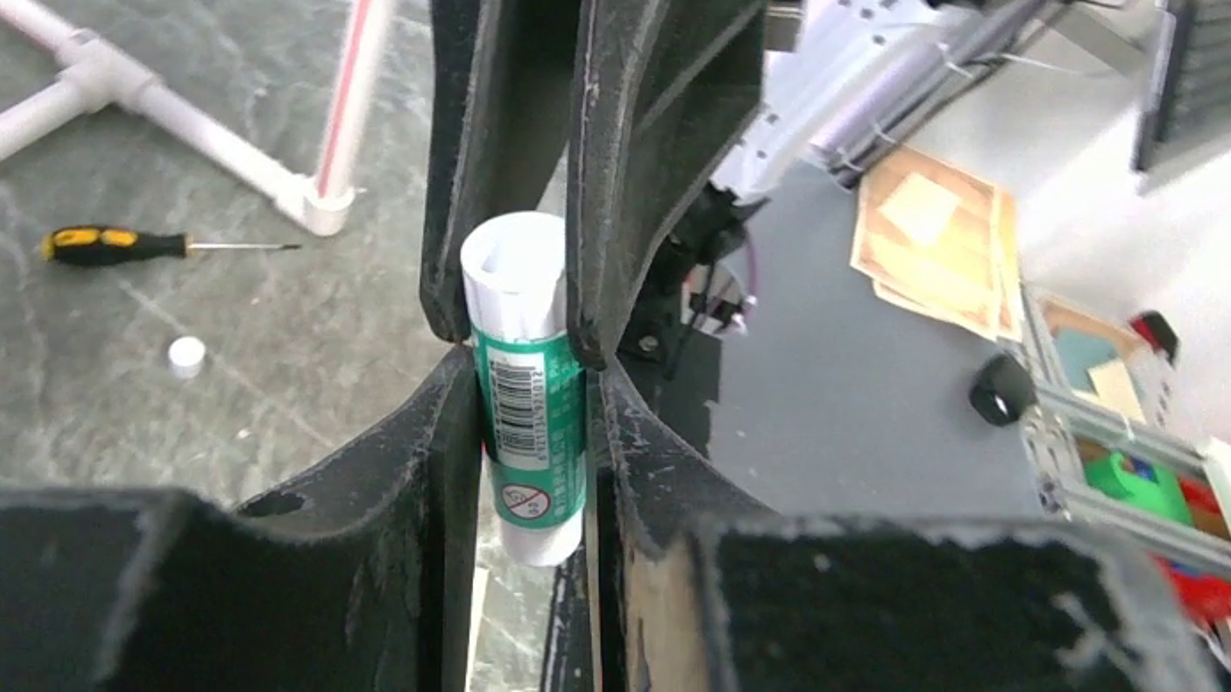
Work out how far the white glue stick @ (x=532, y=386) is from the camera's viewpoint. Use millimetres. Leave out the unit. 124
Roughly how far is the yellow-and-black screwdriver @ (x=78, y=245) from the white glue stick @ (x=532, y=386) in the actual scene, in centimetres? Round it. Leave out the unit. 47
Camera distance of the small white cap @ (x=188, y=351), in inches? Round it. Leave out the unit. 19
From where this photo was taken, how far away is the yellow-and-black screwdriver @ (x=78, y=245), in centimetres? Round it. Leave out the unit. 48
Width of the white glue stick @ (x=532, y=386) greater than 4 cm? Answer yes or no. no
